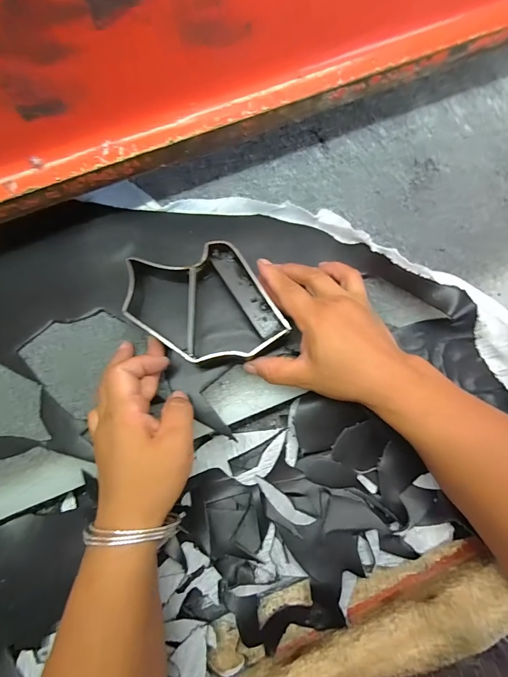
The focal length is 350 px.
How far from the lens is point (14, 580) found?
0.305 meters

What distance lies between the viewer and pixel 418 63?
0.323 metres

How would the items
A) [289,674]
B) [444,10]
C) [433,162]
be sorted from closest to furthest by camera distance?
[289,674] → [433,162] → [444,10]

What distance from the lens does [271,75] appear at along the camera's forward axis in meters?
0.575

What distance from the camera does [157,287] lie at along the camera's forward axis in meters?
0.344

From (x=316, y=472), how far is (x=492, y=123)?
415 millimetres

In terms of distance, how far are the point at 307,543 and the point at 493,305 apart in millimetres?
267

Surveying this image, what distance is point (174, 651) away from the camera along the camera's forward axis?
276 millimetres

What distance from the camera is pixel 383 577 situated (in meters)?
0.308

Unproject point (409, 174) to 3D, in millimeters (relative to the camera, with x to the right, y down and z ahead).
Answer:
(164, -172, 372)

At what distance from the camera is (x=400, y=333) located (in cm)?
33.2

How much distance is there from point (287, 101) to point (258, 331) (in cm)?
20.3

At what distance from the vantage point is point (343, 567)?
290 millimetres

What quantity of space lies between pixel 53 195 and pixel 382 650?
1.472 ft

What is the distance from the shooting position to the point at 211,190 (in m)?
0.365

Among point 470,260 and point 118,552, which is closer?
point 118,552

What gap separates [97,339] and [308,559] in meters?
0.270

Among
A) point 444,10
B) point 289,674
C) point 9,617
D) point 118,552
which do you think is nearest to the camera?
point 118,552

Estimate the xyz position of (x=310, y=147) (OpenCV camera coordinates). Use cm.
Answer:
(6.0, -20.4, 37.8)

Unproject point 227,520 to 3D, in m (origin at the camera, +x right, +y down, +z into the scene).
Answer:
(-0.024, 0.165, 0.319)

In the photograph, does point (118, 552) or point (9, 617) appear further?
point (9, 617)

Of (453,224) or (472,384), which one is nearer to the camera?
(472,384)

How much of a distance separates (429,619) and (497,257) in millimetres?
326
